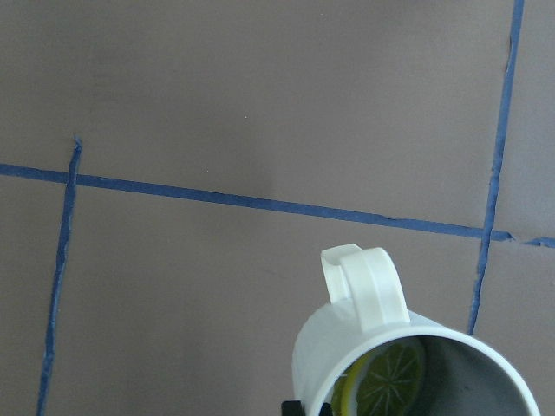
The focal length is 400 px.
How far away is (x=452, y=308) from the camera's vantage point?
403mm

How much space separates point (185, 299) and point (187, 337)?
0.04 metres

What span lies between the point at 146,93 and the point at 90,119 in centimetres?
5.5

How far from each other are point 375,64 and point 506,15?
0.467 ft

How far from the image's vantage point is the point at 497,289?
407 mm

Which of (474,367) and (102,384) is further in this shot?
(102,384)

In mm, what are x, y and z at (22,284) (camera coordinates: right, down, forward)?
(-232, 68, 366)

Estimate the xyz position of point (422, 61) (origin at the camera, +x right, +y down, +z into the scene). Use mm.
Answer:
(140, -145, 391)

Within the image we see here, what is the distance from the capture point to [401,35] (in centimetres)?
38.8

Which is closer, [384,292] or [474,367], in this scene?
[384,292]

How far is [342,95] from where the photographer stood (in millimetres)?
385

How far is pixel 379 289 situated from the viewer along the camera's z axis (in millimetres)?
150

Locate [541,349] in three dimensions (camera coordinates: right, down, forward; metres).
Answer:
(0.272, 0.144, 0.414)

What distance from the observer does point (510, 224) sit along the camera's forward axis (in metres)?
0.41

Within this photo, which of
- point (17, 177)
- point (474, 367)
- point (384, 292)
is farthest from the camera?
point (17, 177)

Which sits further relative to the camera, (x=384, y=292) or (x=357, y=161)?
(x=357, y=161)

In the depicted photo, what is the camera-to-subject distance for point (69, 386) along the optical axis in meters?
0.37

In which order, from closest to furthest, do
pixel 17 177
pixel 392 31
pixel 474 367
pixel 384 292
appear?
1. pixel 384 292
2. pixel 474 367
3. pixel 17 177
4. pixel 392 31

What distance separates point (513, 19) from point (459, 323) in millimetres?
308

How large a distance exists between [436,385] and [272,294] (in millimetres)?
213

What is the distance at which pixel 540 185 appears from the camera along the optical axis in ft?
1.33

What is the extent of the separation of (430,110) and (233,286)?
0.26 m

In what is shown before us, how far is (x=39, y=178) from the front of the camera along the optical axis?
0.36 meters
